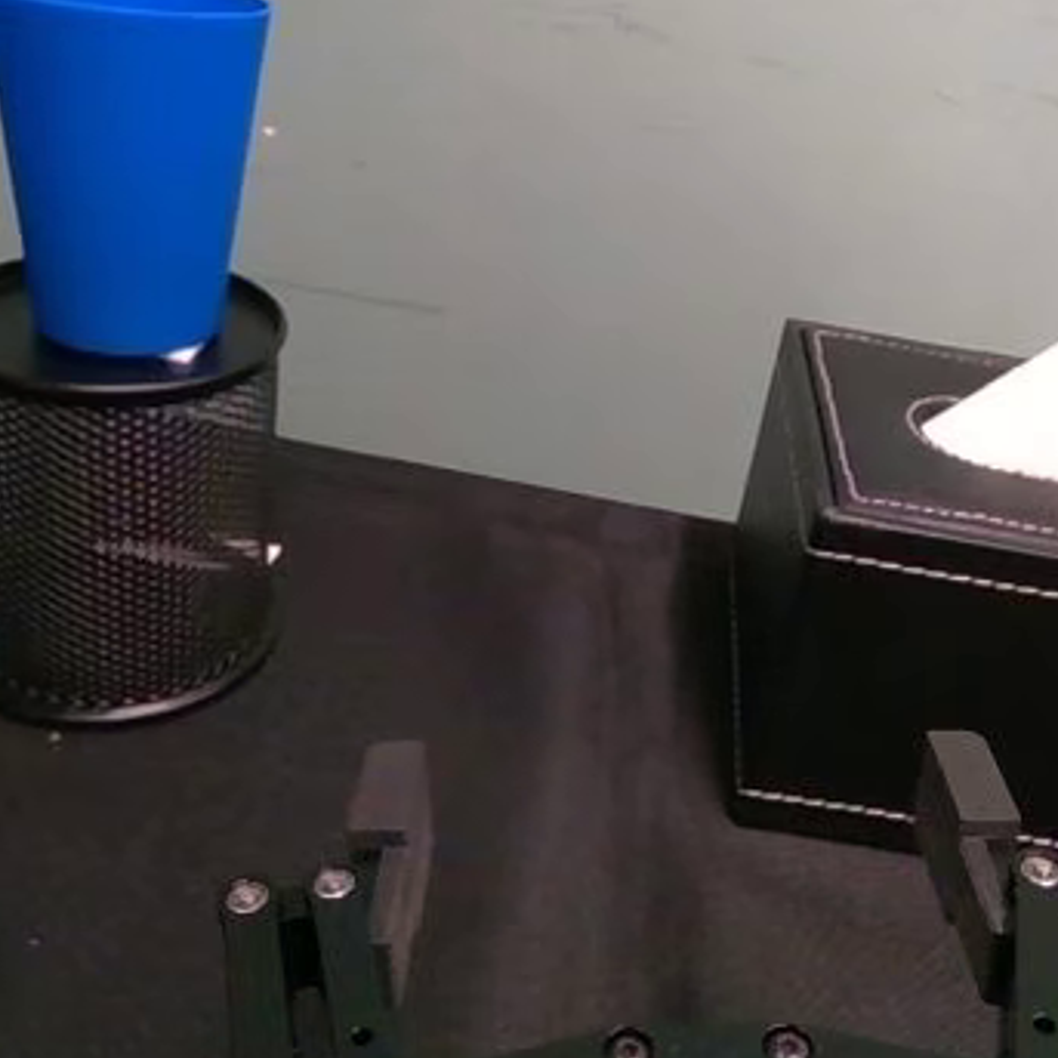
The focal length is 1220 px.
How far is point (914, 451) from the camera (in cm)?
31.2
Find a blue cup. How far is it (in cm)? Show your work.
Pixel: (128, 72)
Opposite edges: (8, 151), (242, 174)
Span in the image = sqrt((242 - 8)^2 + (174 - 151)^2) = 235 px
Actual span: about 5.0 cm
Distance = focal length * actual span / span in the image = 1220 * 5.0 / 235 = 26.0 cm
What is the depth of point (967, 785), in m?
0.151
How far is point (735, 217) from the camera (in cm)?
67.2
